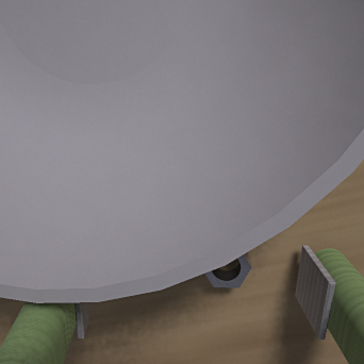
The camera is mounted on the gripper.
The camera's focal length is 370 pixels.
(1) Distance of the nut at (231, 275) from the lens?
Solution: Depth: 0.110 metres.
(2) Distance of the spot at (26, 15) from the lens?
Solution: Depth: 0.102 metres.
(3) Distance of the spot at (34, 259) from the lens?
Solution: Depth: 0.080 metres.
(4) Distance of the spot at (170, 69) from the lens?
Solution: Depth: 0.100 metres.
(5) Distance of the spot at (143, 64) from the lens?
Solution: Depth: 0.101 metres.
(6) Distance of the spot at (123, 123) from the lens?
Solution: Depth: 0.103 metres.
